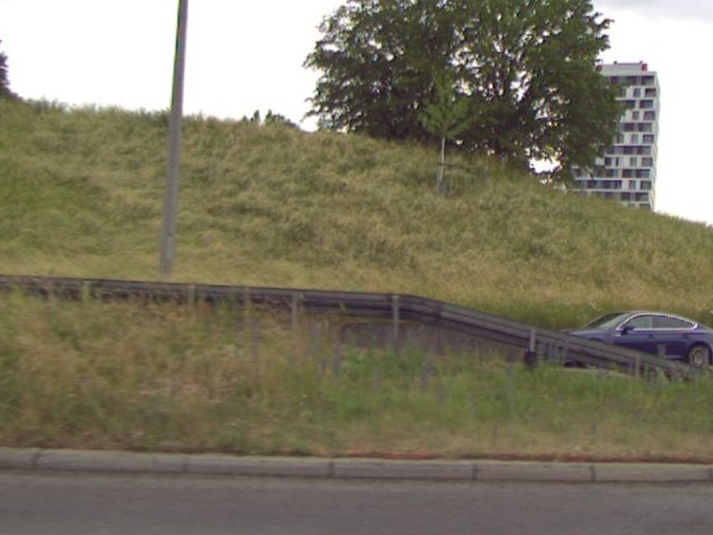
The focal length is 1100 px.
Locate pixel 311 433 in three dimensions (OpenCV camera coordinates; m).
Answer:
(-0.40, 1.45, 9.92)

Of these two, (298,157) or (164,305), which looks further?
(298,157)

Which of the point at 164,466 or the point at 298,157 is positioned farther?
the point at 298,157

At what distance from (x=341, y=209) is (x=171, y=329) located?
876 inches

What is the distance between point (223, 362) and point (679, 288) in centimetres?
2300

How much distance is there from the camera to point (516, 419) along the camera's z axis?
10.9 meters

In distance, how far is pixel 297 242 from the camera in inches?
1263

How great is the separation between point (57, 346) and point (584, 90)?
36.3 metres

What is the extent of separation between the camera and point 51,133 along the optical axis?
3750 cm

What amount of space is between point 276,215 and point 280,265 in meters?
4.73

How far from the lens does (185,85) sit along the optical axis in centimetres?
2683

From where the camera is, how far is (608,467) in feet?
30.1

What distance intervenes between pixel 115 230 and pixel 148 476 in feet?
71.5

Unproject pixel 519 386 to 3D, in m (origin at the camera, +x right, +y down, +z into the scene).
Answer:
(1.84, 1.29, 12.34)

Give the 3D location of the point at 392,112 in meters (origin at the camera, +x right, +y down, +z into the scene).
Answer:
(1.61, -6.64, 49.35)

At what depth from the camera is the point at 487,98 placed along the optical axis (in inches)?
1841

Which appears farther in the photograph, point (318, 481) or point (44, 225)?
point (44, 225)

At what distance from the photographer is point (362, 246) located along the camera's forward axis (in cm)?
3183

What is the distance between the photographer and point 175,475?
887 centimetres

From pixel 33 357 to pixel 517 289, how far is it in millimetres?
18972

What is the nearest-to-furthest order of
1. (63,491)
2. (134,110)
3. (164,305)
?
1. (63,491)
2. (164,305)
3. (134,110)

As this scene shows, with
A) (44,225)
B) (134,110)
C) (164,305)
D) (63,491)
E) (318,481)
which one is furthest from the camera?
(134,110)

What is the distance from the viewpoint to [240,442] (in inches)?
369
